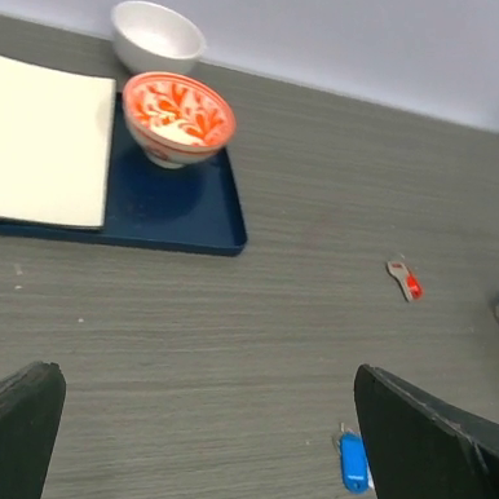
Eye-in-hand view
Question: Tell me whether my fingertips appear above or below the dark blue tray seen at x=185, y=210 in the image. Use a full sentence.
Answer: The fingertips appear below the dark blue tray seen at x=185, y=210 in the image.

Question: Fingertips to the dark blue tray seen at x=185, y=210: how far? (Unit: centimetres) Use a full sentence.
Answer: The gap from the gripper tips to the dark blue tray seen at x=185, y=210 is around 37.7 centimetres.

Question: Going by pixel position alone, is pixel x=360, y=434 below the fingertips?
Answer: Yes.

